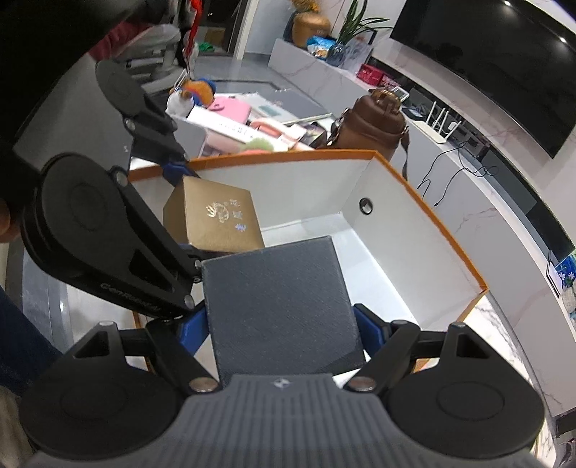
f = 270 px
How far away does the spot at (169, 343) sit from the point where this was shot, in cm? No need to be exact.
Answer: 7
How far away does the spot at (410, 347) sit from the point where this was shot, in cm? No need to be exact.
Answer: 7
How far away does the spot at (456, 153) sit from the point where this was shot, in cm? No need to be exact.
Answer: 116
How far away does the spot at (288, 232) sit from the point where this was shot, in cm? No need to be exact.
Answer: 34
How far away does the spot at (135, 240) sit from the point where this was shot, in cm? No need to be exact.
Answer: 9
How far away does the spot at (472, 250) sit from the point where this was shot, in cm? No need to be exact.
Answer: 110
